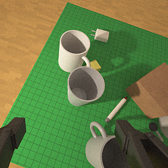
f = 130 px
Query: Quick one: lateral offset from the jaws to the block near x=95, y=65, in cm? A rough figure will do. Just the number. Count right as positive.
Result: +7
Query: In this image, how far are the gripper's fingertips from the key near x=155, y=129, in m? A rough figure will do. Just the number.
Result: 0.35
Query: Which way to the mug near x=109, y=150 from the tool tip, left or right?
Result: right
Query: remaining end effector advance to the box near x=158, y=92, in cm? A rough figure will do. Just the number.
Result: 20
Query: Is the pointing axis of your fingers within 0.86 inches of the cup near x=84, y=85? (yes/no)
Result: no
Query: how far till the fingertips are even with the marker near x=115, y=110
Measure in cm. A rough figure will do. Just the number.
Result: 21
